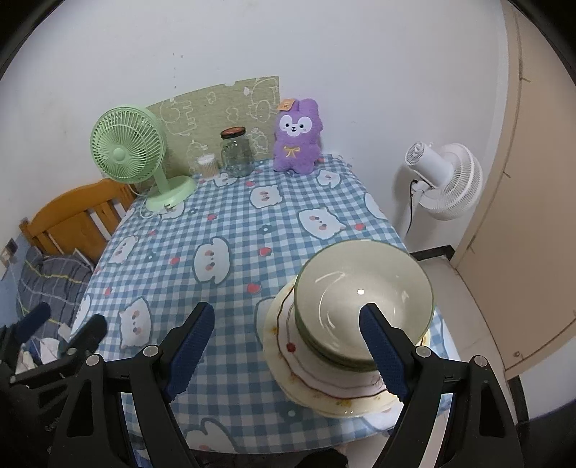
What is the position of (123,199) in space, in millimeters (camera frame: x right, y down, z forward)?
(-592, -174, 635)

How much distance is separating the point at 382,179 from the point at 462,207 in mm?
347

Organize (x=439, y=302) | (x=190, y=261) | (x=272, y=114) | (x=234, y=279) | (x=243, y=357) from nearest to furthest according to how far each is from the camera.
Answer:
(x=243, y=357)
(x=234, y=279)
(x=190, y=261)
(x=272, y=114)
(x=439, y=302)

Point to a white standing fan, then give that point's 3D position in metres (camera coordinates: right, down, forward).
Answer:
(443, 180), at (0.507, -0.217, 0.563)

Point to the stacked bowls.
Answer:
(360, 298)

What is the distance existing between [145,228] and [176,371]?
21.51 inches

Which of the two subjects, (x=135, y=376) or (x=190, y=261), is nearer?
(x=135, y=376)

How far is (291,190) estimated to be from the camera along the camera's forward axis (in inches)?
21.02

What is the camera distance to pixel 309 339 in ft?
0.521

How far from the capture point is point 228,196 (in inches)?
21.65

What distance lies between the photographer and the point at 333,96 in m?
0.553

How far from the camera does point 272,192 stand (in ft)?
1.782

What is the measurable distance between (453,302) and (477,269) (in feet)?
0.811

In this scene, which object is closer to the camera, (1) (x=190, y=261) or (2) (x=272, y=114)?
(1) (x=190, y=261)

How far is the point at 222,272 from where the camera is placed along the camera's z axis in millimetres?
377

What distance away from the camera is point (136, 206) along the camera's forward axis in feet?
1.913

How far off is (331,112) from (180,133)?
0.474 m

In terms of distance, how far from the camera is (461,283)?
1.067m

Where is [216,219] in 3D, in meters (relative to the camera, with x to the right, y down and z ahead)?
(-0.158, -0.063, 0.487)
